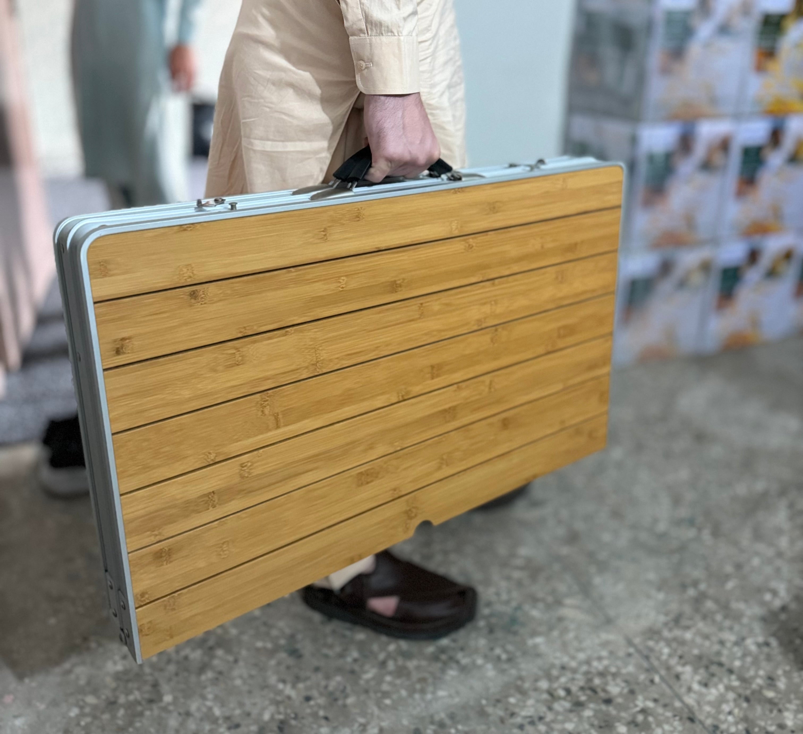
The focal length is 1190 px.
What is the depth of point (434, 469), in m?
1.741
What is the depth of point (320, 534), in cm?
163.7
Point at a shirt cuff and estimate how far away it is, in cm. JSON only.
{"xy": [386, 63], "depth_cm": 154.8}
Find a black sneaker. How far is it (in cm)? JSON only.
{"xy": [63, 460], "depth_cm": 227.4}
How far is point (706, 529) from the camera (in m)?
2.193
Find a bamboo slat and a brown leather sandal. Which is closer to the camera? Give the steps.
Bamboo slat: at (336, 230), depth ≈ 152.5 cm
Brown leather sandal: at (414, 604), depth ≈ 189.1 cm
Compare the depths: 152.5 < 189.1
Answer: bamboo slat
